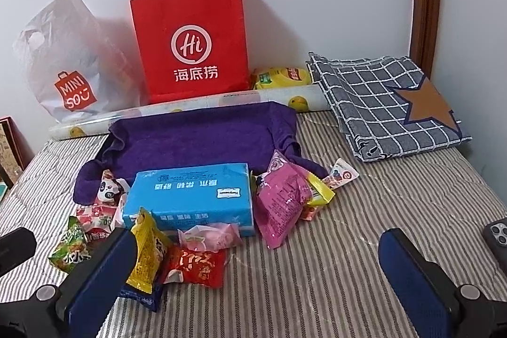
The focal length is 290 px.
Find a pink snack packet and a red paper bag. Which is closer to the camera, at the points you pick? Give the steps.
Pink snack packet: at (282, 193), depth: about 33.3 cm
Red paper bag: at (188, 29), depth: about 53.6 cm
Comparison: 33.3 < 53.6
Answer: pink snack packet
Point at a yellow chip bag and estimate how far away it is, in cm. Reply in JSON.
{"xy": [152, 242], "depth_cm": 28.7}
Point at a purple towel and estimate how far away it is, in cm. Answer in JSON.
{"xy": [235, 133], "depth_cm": 53.8}
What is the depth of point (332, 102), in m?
0.546
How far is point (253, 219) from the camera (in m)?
0.356
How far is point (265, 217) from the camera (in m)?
0.344
